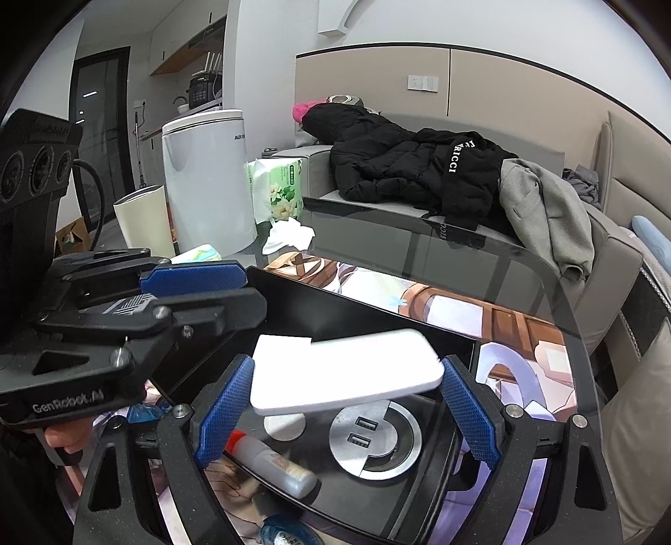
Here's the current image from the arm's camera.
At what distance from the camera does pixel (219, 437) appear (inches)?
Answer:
Approximately 2.8 in.
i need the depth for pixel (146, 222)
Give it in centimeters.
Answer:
Roughly 26.2 cm.
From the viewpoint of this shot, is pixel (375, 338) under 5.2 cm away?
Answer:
no
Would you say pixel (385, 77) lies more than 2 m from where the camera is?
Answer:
no
